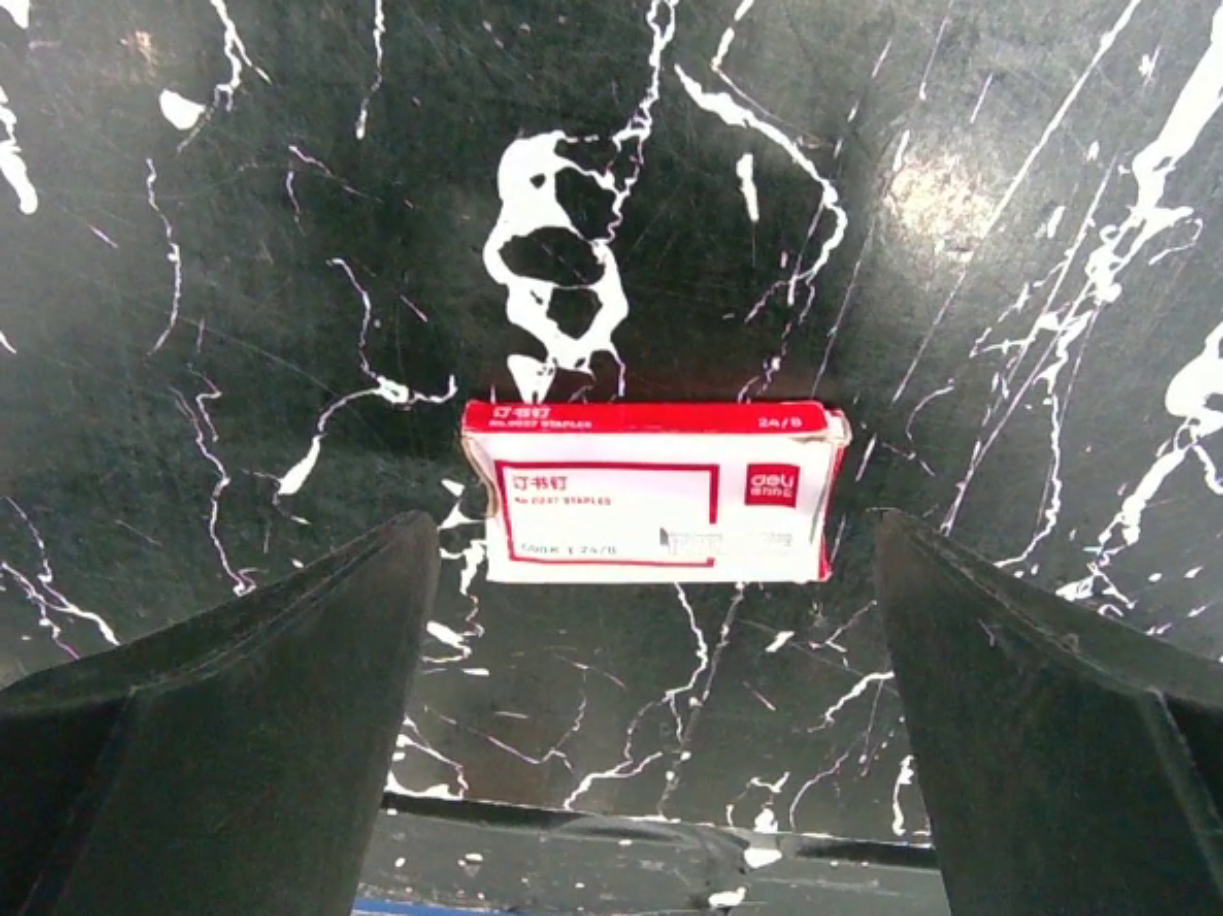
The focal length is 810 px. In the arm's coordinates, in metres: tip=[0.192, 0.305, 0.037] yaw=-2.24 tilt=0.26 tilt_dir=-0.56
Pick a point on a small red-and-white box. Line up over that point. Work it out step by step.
Small red-and-white box: pixel (650, 494)
Where the gripper would land: (654, 502)
Error right in the image: about -0.001 m
Error up in the image: about 0.002 m
Image right, in the arm's axes = (cos(yaw), sin(yaw)) = (cos(-2.24), sin(-2.24)) = (-0.620, -0.784)
Image up, in the arm's axes = (-sin(yaw), cos(yaw)) = (0.784, -0.620)
Move = error right * image right + error up * image up = -0.001 * (-0.620, -0.784) + 0.002 * (0.784, -0.620) = (0.002, 0.000) m
New position = tip + move = (0.192, 0.305) + (0.002, 0.000) = (0.194, 0.305) m
Length of the move = sqrt(0.002^2 + 0.000^2) = 0.002 m
Lined up to begin with (within 0.02 m)? 0.002 < 0.02, so yes
